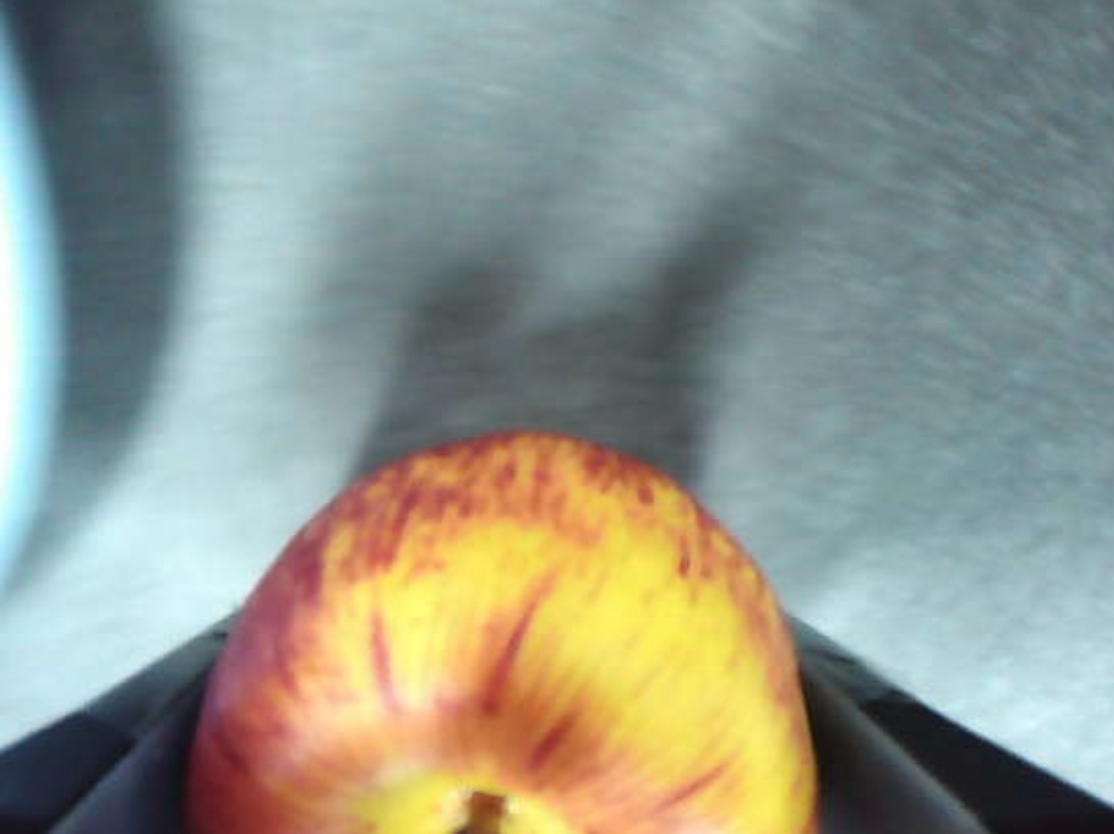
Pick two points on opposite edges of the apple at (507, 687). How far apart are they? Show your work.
True size ≈ 6.0 cm
Opposite edges: (209, 687), (798, 687)
Size in the image = 798 - 209 = 589 px
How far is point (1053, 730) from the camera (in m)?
0.162
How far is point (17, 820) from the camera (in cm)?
7.4
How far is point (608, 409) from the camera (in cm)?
14.3
